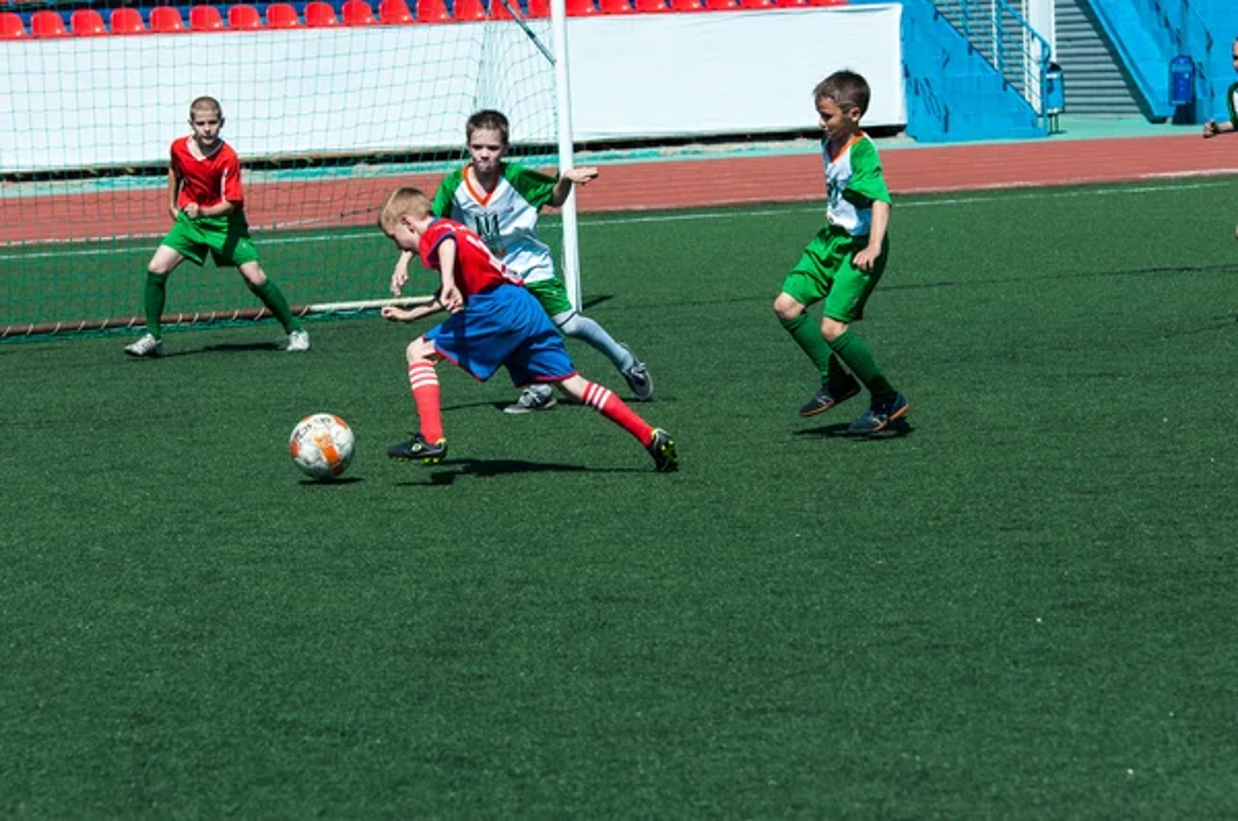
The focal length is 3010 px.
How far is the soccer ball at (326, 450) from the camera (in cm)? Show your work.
Opposite edges: (288, 445), (355, 445)
Real size ≈ 26.4 cm
Size in pixels = 355 - 288 = 67 px
Distance = focal length * real size / size in pixels = 3010 * 26.4 / 67 = 1186.0 cm
